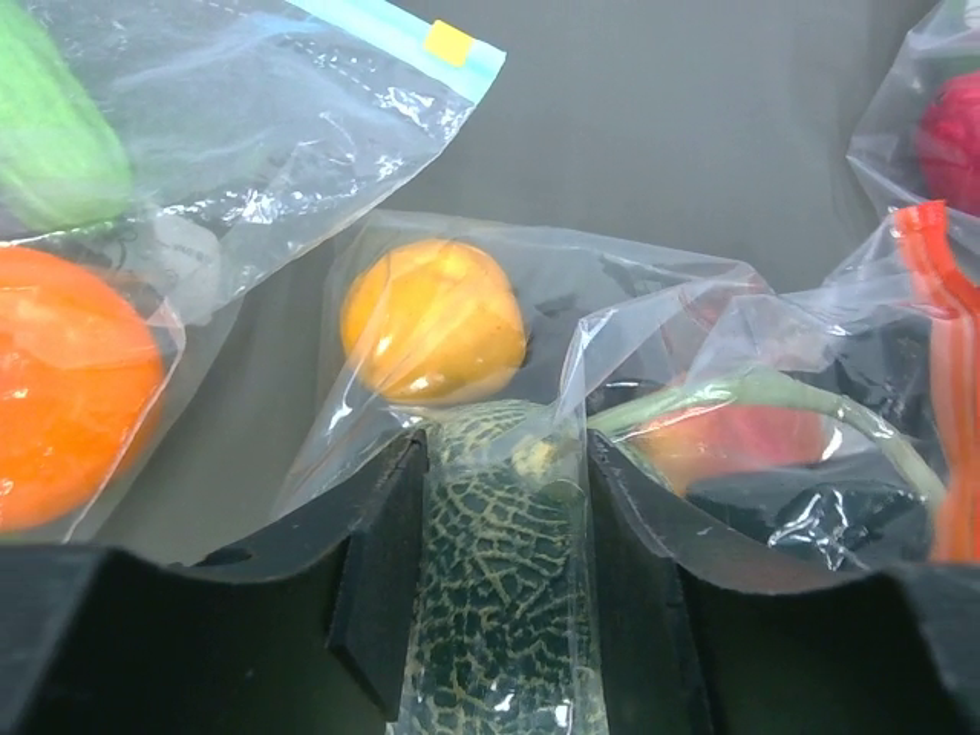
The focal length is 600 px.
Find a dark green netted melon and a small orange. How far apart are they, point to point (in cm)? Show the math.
Dark green netted melon: at (501, 657), depth ≈ 10.8 cm
Small orange: at (80, 356), depth ≈ 15.7 cm
Difference in the image plane ≈ 12.4 cm
Depth difference = 15.7 − 10.8 = 4.9 cm
Straight-line distance = √(difference in the image plane² + depth difference²) = √(12.4² + 4.9²) = 13.3 cm
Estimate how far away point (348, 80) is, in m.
0.184
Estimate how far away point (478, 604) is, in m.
0.112
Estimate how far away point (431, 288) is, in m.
0.202
